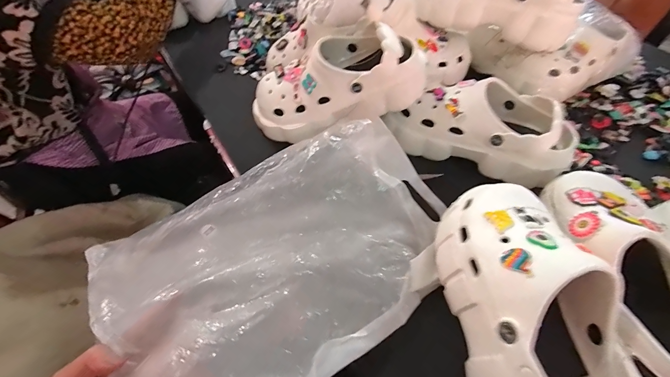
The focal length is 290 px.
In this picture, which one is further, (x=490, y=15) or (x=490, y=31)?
(x=490, y=31)

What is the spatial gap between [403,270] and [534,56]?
1.463 feet

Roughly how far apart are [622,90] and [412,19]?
447mm

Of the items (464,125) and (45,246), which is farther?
(45,246)

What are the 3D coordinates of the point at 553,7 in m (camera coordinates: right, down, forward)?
(0.326, -0.270, 0.437)

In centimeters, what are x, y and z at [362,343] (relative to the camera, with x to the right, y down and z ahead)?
(2.7, 15.1, 28.6)

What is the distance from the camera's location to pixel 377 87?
1.304 ft

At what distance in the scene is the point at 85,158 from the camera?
0.69 metres

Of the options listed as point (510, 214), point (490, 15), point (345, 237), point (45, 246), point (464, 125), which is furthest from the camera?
point (45, 246)

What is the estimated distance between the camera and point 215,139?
537 millimetres

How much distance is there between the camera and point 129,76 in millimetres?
1135

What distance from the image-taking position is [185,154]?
0.85 m

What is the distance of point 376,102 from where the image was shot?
1.360ft

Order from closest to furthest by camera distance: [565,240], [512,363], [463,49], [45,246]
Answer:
[512,363] → [565,240] → [463,49] → [45,246]

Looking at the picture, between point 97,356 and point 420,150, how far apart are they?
1.434 ft

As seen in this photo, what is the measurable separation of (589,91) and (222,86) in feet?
2.42

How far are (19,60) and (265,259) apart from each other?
551 millimetres

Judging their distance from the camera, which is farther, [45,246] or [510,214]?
[45,246]

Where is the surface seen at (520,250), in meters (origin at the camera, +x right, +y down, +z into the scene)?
(0.162, 0.054, 0.255)

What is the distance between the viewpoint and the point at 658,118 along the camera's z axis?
51.1 centimetres

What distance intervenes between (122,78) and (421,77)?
3.939 feet

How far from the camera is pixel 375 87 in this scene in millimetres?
397

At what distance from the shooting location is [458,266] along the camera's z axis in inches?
11.51
